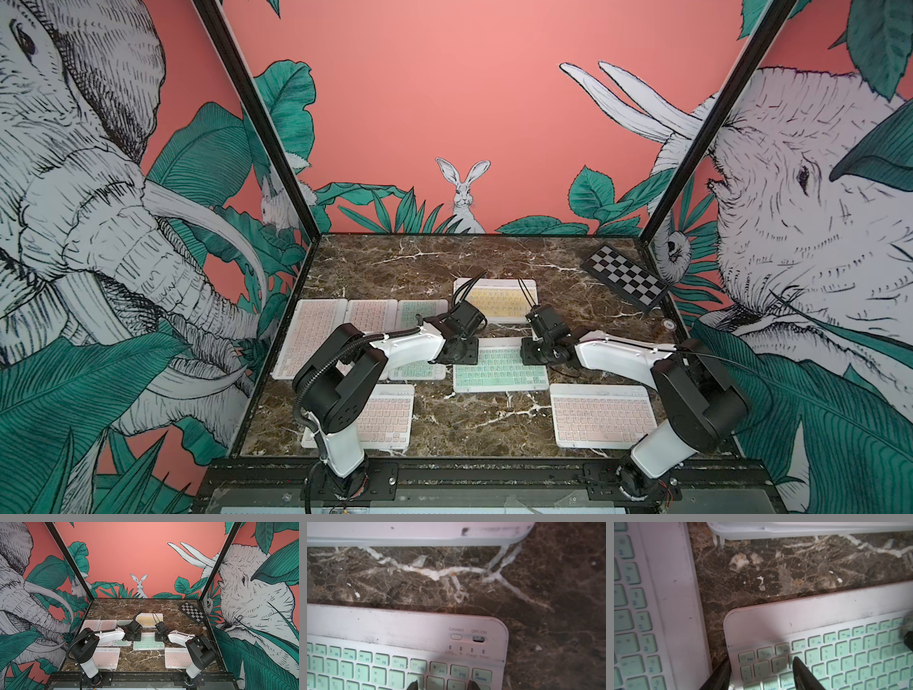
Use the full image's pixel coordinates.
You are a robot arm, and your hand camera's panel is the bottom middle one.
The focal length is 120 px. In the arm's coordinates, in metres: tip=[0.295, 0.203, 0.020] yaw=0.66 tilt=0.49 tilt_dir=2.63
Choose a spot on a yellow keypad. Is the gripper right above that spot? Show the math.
Yellow keypad: pixel (400, 522)
Going straight down, the gripper lands at: (442, 687)
Offset right in the picture ≈ -0.029 m
Offset up in the picture ≈ 0.115 m
Picture right, in the arm's axes = (cos(yaw), sin(yaw)) = (cos(0.66), sin(0.66)) = (0.790, 0.613)
Picture up, in the arm's axes = (-sin(yaw), cos(yaw)) = (-0.613, 0.790)
Move = offset right · picture right + offset up · picture up = -0.029 · (0.790, 0.613) + 0.115 · (-0.613, 0.790) = (-0.093, 0.073) m
New position = tip + move = (0.295, 0.203) + (-0.093, 0.073) = (0.202, 0.276) m
Length of the move = √((-0.093)² + 0.073²) = 0.118 m
Lined up (within 0.02 m)? 0.118 ≥ 0.02, so no
